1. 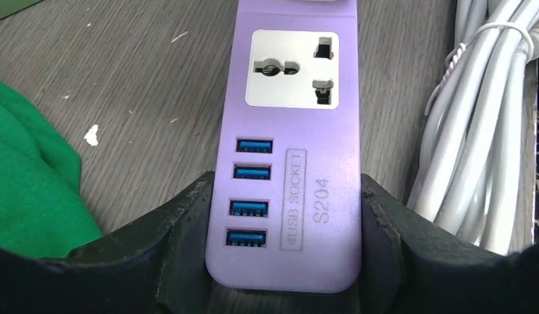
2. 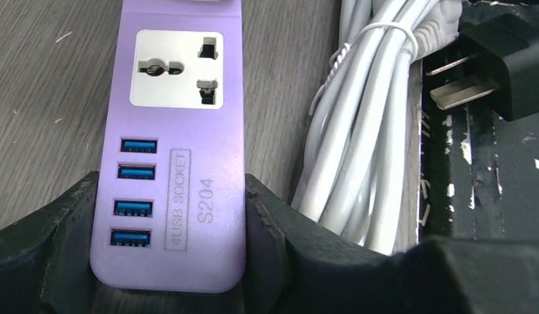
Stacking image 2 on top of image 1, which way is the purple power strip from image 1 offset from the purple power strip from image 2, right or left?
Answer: Right
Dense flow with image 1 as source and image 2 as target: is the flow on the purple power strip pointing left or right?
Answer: Left
